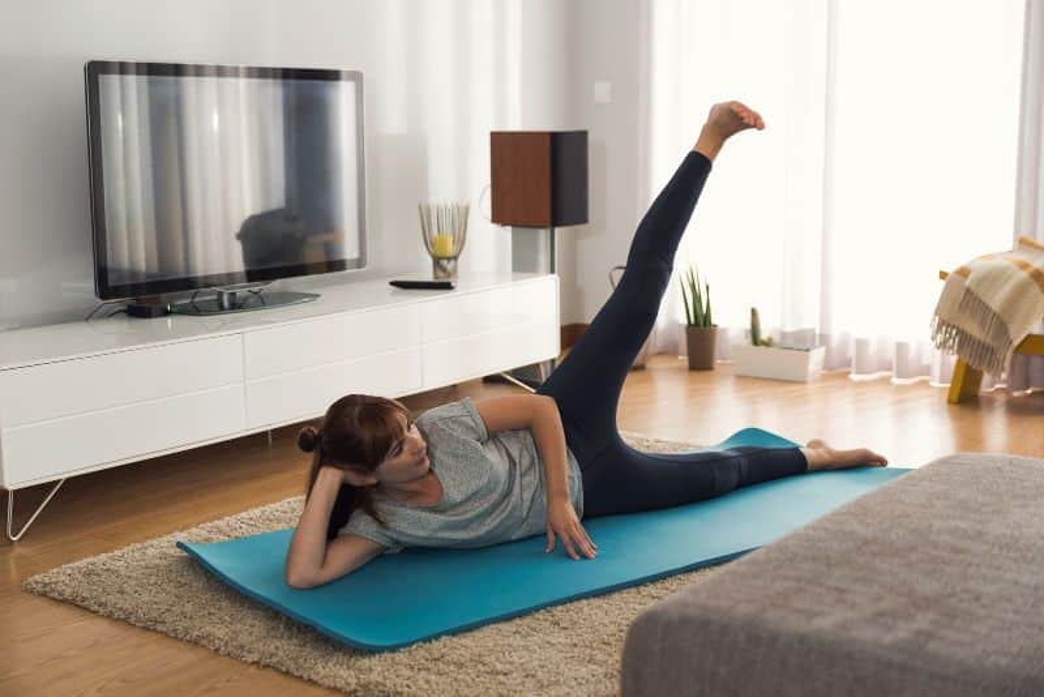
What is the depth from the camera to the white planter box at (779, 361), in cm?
551.2
